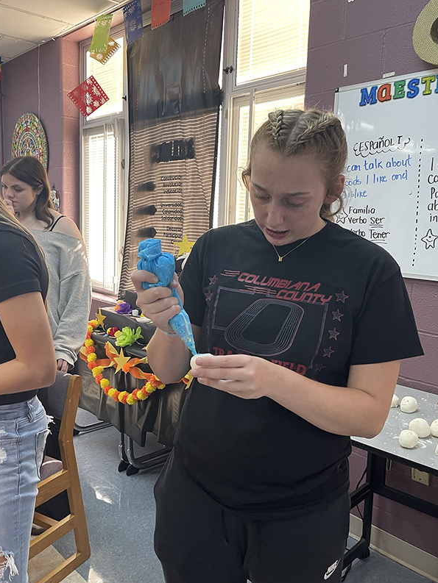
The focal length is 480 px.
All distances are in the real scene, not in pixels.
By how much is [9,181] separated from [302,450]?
1795 millimetres

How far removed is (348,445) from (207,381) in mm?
394

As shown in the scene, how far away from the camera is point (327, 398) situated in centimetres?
80

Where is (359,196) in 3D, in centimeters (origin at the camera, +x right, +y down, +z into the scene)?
(61, -41, 207)

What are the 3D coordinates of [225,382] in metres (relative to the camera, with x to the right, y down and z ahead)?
(0.01, 0.14, 0.73)

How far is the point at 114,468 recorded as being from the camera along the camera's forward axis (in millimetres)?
2660

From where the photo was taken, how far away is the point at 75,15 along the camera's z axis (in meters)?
3.62

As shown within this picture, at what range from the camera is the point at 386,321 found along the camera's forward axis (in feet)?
2.73

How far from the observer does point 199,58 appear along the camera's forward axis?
2962 millimetres

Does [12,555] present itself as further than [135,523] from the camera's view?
No

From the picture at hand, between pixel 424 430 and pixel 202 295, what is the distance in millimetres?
1011

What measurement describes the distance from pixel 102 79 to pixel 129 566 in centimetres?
366

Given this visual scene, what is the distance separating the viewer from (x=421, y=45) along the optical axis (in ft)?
5.81

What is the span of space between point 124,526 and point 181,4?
314cm

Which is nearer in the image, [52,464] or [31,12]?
[52,464]

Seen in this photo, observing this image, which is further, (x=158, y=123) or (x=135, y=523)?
(x=158, y=123)

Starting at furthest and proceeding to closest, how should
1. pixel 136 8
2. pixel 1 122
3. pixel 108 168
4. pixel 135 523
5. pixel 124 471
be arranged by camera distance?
1. pixel 1 122
2. pixel 108 168
3. pixel 136 8
4. pixel 124 471
5. pixel 135 523

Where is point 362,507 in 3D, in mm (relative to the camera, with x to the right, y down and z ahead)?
(632, 952, 2135)

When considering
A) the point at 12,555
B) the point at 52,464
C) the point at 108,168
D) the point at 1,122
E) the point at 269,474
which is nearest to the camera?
the point at 269,474

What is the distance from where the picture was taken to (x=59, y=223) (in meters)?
2.24

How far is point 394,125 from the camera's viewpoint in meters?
1.93

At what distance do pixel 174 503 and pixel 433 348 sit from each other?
1303mm

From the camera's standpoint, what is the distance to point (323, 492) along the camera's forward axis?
3.01 feet
